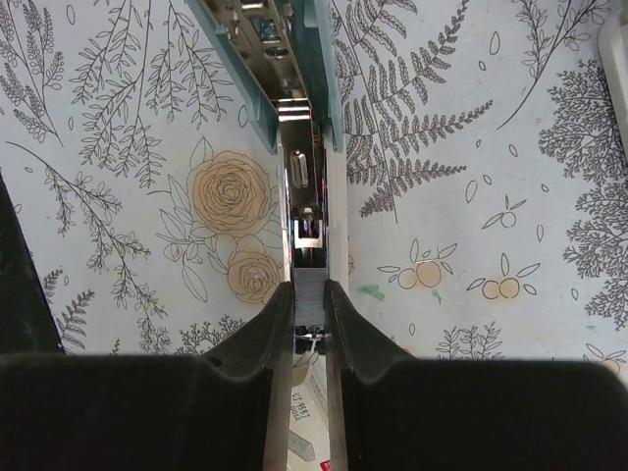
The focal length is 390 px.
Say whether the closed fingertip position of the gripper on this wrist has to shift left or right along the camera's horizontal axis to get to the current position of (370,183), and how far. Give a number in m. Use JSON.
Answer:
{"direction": "right", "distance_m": 0.026}

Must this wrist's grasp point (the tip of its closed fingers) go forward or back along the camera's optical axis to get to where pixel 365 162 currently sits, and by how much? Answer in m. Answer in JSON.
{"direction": "forward", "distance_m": 0.020}

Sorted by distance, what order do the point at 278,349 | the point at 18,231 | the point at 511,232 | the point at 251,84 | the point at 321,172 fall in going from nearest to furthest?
the point at 278,349 → the point at 251,84 → the point at 321,172 → the point at 511,232 → the point at 18,231

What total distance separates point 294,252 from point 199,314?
0.242ft

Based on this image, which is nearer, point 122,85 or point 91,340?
point 122,85

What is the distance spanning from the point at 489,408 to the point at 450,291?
0.507 ft

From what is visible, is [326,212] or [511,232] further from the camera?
[511,232]

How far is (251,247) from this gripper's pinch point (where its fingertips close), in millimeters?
47

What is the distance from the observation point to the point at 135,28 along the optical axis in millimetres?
169

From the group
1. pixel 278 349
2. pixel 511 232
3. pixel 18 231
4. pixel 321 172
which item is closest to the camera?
pixel 278 349

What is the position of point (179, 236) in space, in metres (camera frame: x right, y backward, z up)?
(-0.066, -0.187, 0.001)

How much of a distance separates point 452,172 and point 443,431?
0.152 m

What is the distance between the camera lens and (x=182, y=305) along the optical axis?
194mm

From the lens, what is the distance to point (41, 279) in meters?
0.200

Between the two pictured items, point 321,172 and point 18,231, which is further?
point 18,231

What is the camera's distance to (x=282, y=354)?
0.269 feet

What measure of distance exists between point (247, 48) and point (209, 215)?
0.339 feet

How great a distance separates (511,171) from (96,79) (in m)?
0.190

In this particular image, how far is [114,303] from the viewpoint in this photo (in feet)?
0.650

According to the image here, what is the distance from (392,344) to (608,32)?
148 millimetres

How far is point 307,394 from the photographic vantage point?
17.5 cm

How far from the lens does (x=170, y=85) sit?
0.565 ft

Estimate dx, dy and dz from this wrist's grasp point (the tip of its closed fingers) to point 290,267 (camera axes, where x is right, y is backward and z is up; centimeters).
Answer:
(-0.8, -0.4, 0.8)

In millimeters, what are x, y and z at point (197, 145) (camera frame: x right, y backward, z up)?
(-53, -176, 43)

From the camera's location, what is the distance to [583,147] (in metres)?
0.158

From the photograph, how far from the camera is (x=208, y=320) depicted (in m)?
0.194

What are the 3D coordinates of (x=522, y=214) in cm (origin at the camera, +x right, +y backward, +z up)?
(9.1, -16.7, 1.1)
